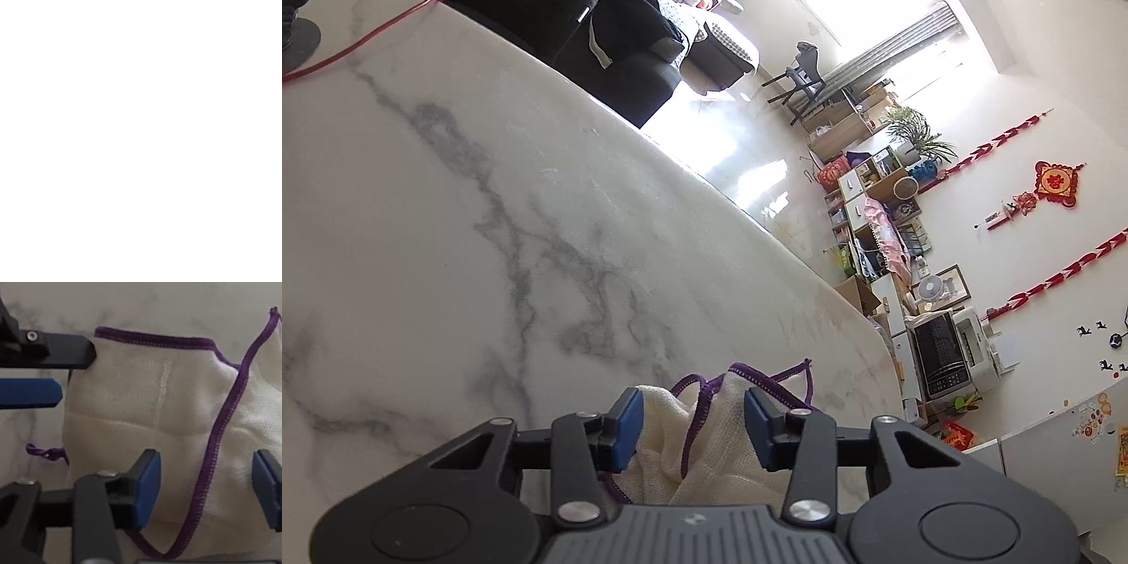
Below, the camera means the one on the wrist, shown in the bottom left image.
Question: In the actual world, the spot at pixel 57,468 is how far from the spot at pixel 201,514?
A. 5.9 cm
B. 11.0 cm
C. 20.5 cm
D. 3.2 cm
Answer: B.

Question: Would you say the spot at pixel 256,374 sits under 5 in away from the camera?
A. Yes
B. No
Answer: B.

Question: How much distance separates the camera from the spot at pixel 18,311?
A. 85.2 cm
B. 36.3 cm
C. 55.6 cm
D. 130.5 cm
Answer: B.

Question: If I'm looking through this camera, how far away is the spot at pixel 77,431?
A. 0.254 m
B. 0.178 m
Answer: B.

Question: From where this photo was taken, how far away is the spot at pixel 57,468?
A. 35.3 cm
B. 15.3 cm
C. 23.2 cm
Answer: C.

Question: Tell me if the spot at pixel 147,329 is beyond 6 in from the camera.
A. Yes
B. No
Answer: A.

